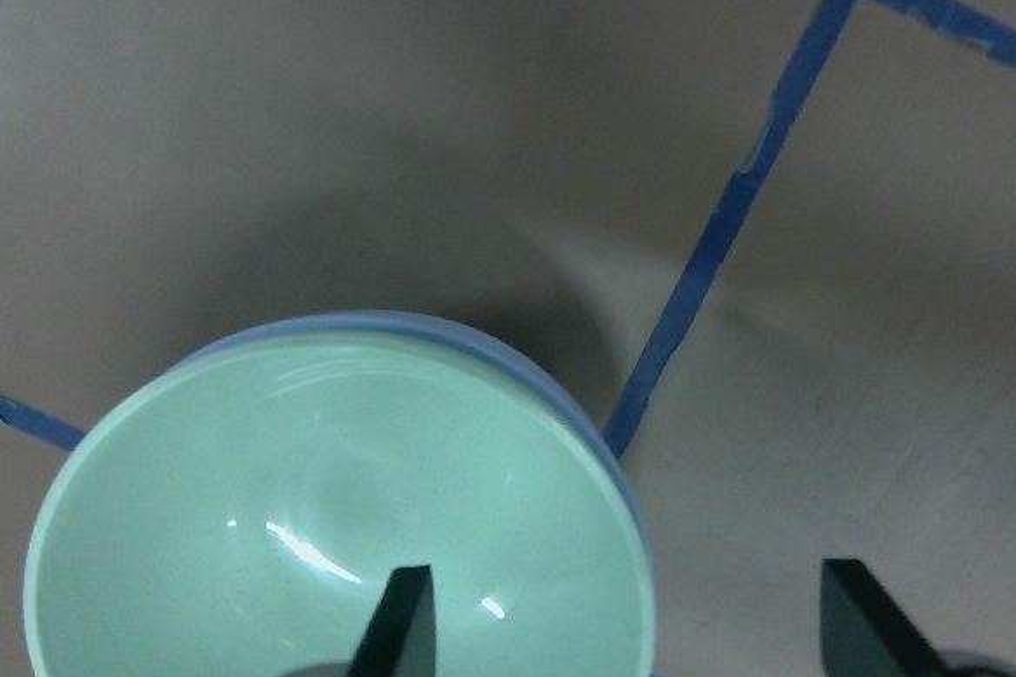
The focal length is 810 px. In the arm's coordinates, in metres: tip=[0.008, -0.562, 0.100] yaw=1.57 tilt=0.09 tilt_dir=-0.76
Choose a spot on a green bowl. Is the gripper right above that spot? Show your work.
Green bowl: pixel (227, 528)
Spot straight below the gripper: (623, 517)
Error right in the picture ≈ -0.123 m
Error up in the picture ≈ -0.025 m
Picture right, in the arm's axes = (cos(yaw), sin(yaw)) = (cos(1.57), sin(1.57)) = (0.001, 1.000)
Picture up, in the arm's axes = (-sin(yaw), cos(yaw)) = (-1.000, 0.001)
Move = error right × picture right + error up × picture up = -0.123 × (0.001, 1.000) + (-0.025) × (-1.000, 0.001) = (0.025, -0.123) m
New position = tip + move = (0.008, -0.562) + (0.025, -0.123) = (0.033, -0.685) m
Distance to move = √(0.025² + (-0.123)²) = 0.126 m
Lined up (within 0.02 m)? 0.126 ≥ 0.02, so no
